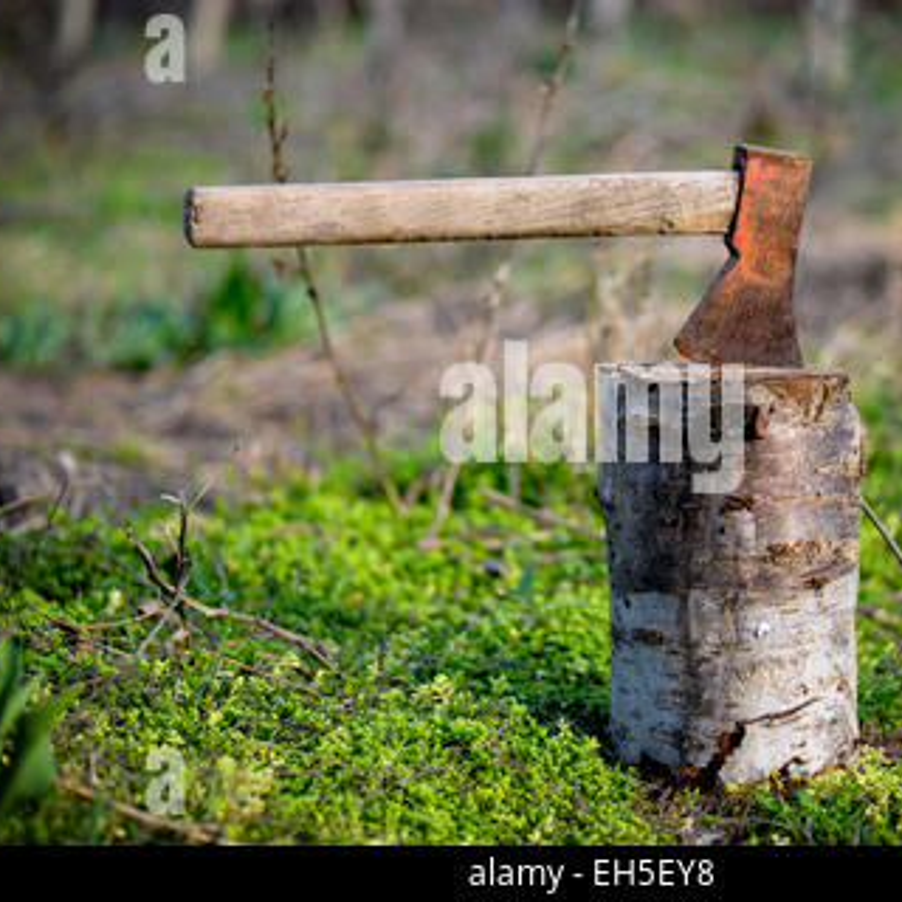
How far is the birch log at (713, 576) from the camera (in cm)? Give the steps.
Opposite edges: (748, 368), (745, 783)
True size ≈ 27.3 cm
Size in pixels = √((748 − 745)² + (783 − 368)²) = 415 px
Focal length ≈ 3420 px
Distance = focal length × true size ÷ size in pixels = 3420 × 27.3 ÷ 415 = 225.0 cm
